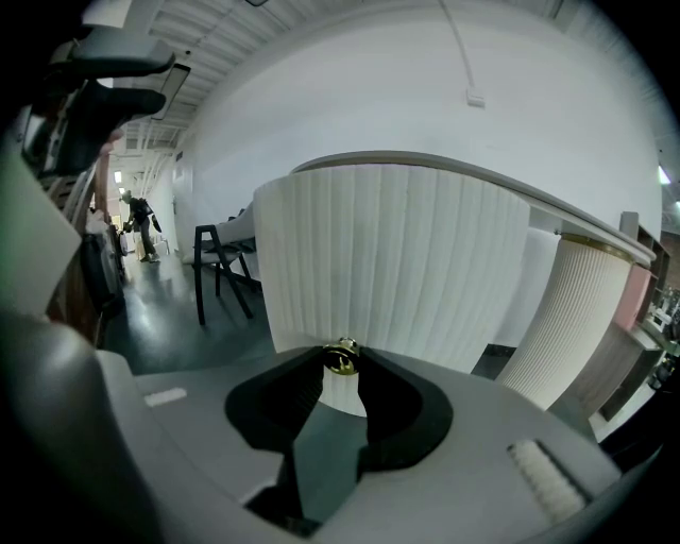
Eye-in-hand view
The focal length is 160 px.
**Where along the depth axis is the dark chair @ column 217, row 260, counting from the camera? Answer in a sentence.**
I'd estimate 81.4 cm.

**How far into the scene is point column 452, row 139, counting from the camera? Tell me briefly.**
Close to 52.1 cm.

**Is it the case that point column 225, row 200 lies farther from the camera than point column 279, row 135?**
Yes

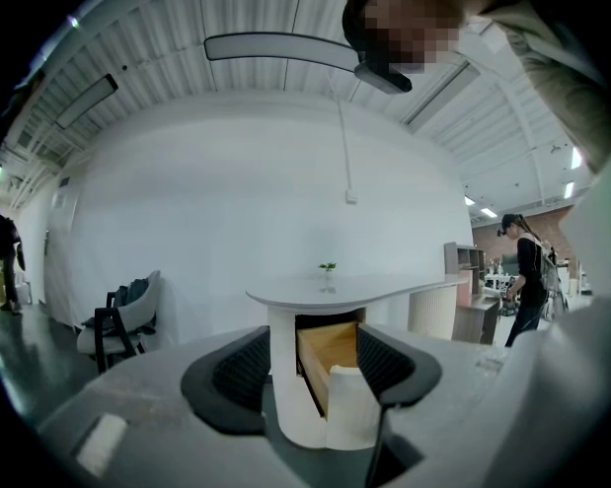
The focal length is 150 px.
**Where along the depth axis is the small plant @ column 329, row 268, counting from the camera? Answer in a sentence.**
I'd estimate 83.8 cm.

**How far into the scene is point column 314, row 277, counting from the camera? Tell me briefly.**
Close to 92.6 cm.

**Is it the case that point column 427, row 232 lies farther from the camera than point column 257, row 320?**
Yes

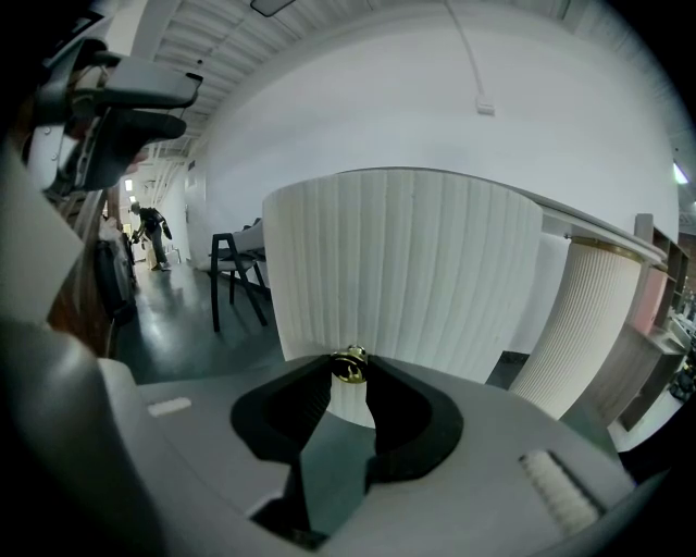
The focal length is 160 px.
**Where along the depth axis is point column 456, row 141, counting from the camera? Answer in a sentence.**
I'd estimate 56.0 cm.

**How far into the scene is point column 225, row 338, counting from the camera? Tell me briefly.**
Close to 88.0 cm.

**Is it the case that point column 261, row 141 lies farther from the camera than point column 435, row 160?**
Yes

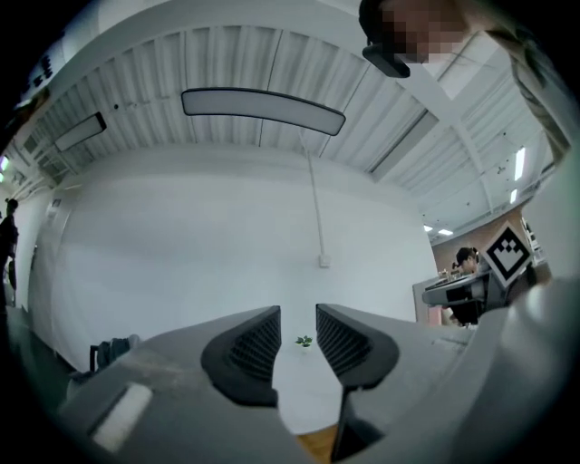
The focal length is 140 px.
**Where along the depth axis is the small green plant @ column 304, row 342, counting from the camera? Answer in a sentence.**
I'd estimate 67.5 cm.

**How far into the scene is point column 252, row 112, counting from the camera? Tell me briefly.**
Close to 72.8 cm.

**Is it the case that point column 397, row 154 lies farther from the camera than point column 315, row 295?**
Yes

